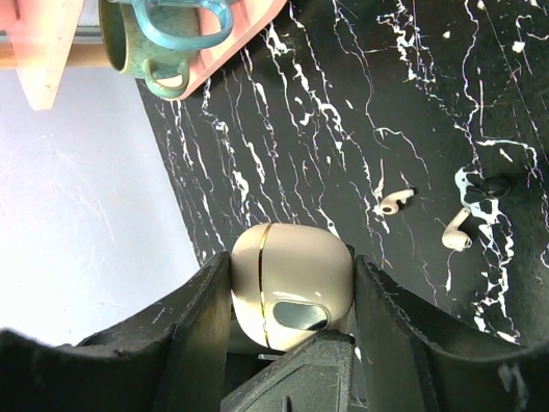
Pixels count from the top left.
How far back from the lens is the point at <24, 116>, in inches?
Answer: 27.2 inches.
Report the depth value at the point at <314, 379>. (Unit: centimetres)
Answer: 14.2 centimetres.
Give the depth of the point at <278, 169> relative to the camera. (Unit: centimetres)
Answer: 46.0 centimetres.
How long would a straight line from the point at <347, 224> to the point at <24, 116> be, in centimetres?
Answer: 59.1 centimetres.
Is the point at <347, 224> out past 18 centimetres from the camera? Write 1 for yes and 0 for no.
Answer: 1
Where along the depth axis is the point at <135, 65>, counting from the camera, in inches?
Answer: 17.4 inches.
